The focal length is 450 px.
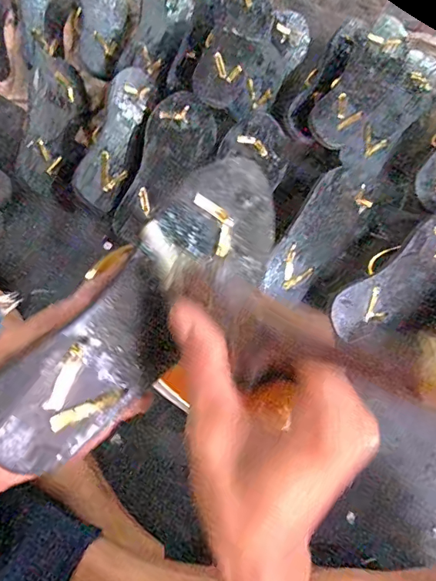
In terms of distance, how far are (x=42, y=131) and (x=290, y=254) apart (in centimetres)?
41.2

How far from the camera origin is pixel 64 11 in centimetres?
80.6

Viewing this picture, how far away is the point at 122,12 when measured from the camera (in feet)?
2.71

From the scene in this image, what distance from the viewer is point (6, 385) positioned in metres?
0.24

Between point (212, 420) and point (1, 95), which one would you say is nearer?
point (212, 420)

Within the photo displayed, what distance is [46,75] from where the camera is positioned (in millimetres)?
690

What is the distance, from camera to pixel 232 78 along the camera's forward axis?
0.71 m

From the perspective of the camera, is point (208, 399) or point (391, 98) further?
point (391, 98)

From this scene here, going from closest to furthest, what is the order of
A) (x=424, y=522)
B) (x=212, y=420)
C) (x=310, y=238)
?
(x=212, y=420)
(x=424, y=522)
(x=310, y=238)

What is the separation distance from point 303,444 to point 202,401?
0.171 feet

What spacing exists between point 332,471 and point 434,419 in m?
0.40

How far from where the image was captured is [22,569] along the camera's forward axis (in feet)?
1.28

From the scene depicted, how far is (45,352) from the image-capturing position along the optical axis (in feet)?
0.83

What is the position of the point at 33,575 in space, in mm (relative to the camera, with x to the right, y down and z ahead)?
(-159, 246, 392)

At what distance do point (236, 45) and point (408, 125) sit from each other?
0.30 m

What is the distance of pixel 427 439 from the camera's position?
1.778 feet

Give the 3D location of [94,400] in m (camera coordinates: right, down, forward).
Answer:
(-0.074, 0.066, 0.273)

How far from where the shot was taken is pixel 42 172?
2.148 feet

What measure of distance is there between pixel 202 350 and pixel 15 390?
0.351ft

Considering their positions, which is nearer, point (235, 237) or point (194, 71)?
point (235, 237)

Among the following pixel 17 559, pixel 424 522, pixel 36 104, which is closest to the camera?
pixel 17 559

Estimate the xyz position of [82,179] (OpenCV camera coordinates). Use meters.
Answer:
(-0.192, -0.158, 0.645)

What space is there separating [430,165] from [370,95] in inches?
5.61
